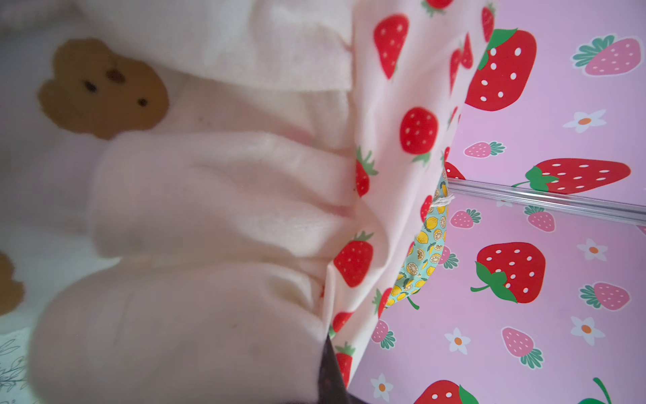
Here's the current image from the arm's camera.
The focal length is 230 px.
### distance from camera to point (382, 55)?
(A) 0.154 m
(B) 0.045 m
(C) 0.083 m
(C) 0.083 m

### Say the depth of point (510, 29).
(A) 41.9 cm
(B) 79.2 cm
(A) 41.9 cm

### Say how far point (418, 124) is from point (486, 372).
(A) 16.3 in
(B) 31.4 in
(B) 31.4 in

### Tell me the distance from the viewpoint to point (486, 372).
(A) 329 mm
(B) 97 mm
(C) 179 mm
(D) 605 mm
(D) 605 mm

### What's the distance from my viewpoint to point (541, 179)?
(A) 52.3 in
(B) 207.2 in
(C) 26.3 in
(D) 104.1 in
(C) 26.3 in

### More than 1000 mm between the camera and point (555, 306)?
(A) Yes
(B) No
(B) No

